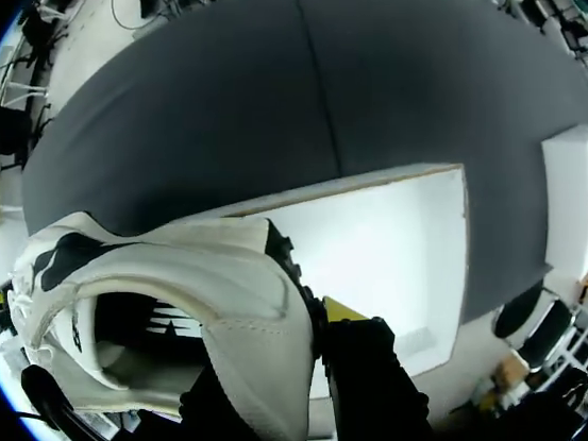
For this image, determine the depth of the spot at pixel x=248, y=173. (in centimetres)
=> 29.2 centimetres
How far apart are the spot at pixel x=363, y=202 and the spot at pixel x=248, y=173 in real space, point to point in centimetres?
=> 15.8 centimetres
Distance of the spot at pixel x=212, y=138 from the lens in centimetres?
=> 28.4 centimetres
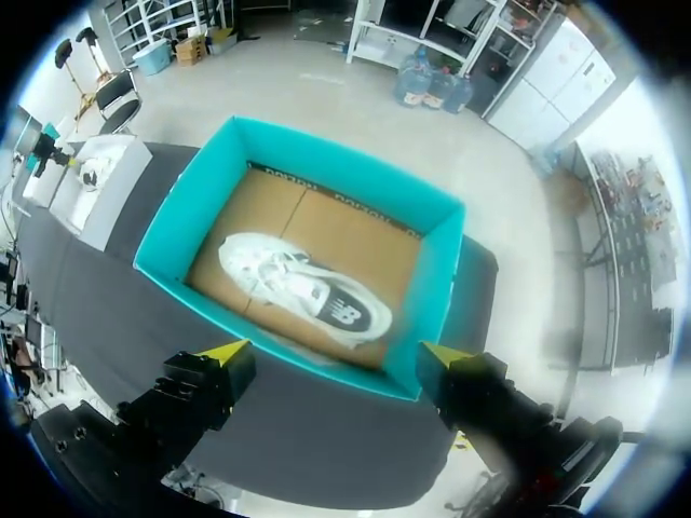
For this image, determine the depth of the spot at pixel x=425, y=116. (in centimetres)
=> 165.4 centimetres
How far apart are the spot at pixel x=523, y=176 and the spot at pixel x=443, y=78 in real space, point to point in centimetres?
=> 126.5 centimetres
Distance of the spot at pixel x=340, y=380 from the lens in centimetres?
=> 22.2 centimetres
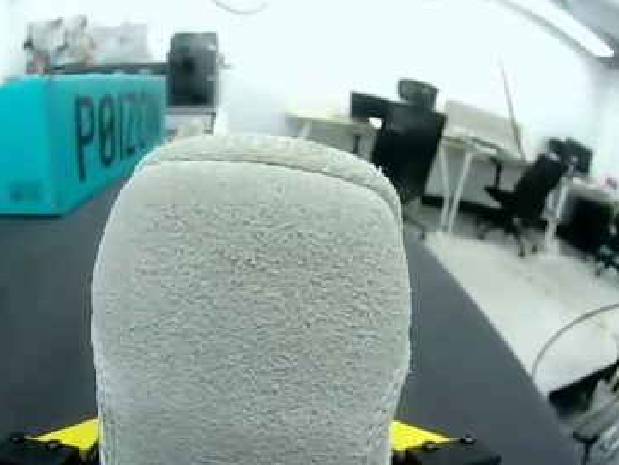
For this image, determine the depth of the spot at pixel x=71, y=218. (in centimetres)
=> 32.9 centimetres
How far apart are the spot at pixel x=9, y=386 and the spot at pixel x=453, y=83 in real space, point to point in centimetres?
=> 378.6 centimetres
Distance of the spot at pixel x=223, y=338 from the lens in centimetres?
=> 6.0 centimetres
